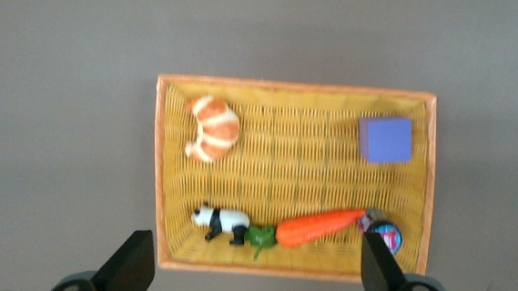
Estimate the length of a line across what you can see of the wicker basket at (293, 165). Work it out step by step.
Real span ≈ 39.6 cm
Edges: (156, 170), (433, 190)
Span in pixels = √((433 − 156)² + (190 − 170)²) = 278 px
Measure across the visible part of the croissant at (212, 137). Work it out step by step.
Real span ≈ 9.7 cm
Edges: (212, 95), (212, 161)
Span in pixels = 161 − 95 = 66 px
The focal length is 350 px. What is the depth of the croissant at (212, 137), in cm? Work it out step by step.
Distance = focal length × real span ÷ span in pixels = 350 × 9.7 ÷ 66 = 51.4 cm
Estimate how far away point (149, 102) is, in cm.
56.1
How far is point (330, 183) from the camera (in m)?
0.563
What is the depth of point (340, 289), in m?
0.585
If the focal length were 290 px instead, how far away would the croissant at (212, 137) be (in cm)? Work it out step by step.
Distance = focal length × real span ÷ span in pixels = 290 × 9.7 ÷ 66 = 42.6 cm
